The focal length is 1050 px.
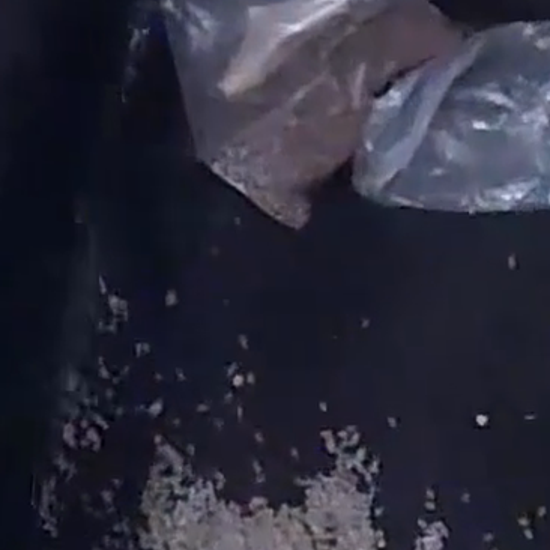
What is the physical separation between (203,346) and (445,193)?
5.34 inches

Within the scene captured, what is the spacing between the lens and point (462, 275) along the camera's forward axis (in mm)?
485

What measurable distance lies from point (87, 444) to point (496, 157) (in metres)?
0.232

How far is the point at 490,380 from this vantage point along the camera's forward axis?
467 mm

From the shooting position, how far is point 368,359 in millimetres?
478

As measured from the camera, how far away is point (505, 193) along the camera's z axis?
49.2cm

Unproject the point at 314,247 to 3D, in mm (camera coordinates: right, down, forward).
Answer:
(19, -13, 500)

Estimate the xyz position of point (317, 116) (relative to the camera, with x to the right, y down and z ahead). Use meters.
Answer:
(0.021, -0.077, 0.507)

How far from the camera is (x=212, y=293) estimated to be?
1.623 feet

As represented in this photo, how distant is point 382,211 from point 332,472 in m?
0.127

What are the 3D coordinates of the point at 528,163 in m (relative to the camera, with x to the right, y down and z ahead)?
(0.121, -0.054, 0.494)

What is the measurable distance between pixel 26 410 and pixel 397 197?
0.194m

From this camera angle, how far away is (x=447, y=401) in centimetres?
46.7

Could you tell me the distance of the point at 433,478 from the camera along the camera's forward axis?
45.4 centimetres

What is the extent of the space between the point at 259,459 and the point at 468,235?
0.464 ft

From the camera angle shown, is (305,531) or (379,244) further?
(379,244)

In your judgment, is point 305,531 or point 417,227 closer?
point 305,531

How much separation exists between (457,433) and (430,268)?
7.9 centimetres

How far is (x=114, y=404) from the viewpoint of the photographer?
475 mm

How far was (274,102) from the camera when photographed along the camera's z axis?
0.507 meters
